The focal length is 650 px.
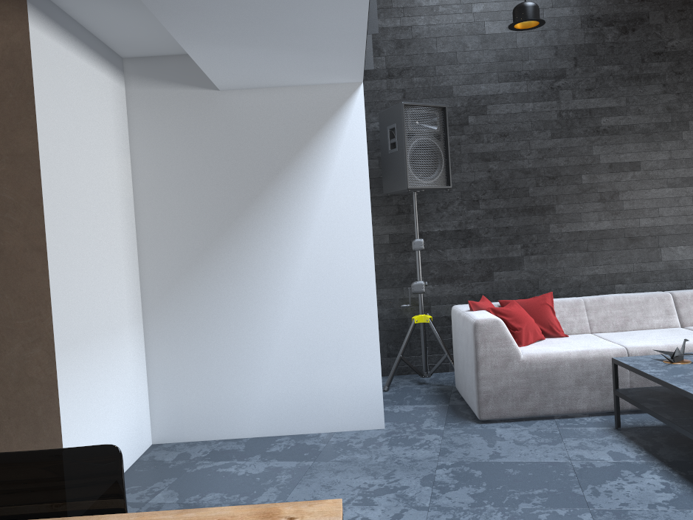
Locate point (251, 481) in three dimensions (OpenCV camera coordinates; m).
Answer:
(-0.50, 1.17, 3.47)

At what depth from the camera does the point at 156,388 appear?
14.0ft

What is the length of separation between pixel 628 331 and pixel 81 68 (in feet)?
13.3

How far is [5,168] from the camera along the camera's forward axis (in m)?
2.98

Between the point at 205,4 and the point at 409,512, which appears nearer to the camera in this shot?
the point at 205,4

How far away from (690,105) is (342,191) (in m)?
3.58

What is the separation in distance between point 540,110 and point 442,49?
102 centimetres

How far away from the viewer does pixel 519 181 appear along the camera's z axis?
5814 mm

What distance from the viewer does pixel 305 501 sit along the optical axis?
4.29 feet

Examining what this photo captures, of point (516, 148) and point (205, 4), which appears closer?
point (205, 4)

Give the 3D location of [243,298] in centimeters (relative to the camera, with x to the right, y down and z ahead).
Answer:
(-67, 25, 424)

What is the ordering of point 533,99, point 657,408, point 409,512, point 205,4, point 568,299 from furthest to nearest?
point 533,99, point 568,299, point 657,408, point 409,512, point 205,4

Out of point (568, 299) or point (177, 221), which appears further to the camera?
point (568, 299)

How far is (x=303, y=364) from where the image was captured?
13.9ft

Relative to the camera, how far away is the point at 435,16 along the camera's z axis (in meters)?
5.77

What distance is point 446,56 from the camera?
5.78 metres

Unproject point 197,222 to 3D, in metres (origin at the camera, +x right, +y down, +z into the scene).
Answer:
(-0.96, -0.24, 4.23)

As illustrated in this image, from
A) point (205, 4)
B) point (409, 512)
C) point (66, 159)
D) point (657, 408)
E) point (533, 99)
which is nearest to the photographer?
point (205, 4)

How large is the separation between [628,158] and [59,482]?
18.2ft

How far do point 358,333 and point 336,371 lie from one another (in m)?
0.29

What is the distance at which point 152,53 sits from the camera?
13.6 ft

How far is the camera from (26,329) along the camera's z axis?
2997mm

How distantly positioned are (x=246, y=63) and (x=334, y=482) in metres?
2.29
